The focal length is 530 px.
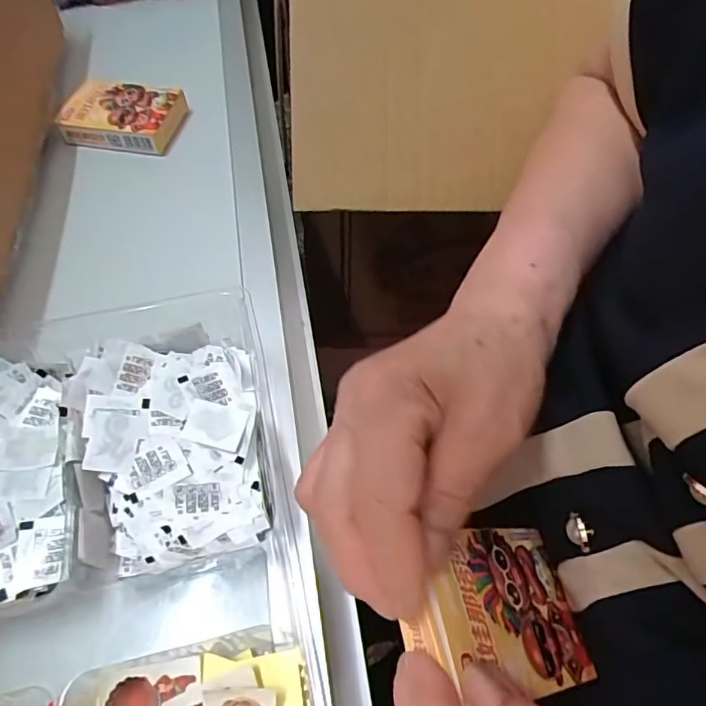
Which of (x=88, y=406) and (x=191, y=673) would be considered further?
(x=88, y=406)

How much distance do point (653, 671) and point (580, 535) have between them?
7.0 cm

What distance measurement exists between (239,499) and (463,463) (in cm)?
13.5

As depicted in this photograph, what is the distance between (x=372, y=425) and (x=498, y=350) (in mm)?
55

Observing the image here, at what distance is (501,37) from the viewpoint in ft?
1.302

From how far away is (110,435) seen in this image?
10.84 inches

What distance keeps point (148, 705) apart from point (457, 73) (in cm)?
43.2

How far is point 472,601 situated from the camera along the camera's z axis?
0.204 meters

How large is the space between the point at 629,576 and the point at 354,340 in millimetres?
572

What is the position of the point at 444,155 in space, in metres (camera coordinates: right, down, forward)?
(0.071, -0.154, 0.409)

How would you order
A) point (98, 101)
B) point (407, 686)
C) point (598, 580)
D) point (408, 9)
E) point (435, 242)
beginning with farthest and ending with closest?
point (435, 242)
point (98, 101)
point (408, 9)
point (598, 580)
point (407, 686)

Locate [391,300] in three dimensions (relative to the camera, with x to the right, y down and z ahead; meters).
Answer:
(0.051, -0.069, 0.699)

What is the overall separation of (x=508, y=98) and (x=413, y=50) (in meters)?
0.081

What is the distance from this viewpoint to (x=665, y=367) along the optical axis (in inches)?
7.11

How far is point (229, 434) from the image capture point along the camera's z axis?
287 millimetres

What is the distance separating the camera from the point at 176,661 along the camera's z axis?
226 millimetres

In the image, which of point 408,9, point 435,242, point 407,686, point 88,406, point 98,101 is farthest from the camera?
point 435,242

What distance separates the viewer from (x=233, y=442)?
285 millimetres

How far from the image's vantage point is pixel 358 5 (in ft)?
1.226

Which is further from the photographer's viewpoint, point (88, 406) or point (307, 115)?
point (307, 115)

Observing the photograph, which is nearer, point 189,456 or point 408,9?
point 189,456

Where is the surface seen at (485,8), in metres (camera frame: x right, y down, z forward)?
(0.099, -0.257, 0.393)

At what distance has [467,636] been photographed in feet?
0.635
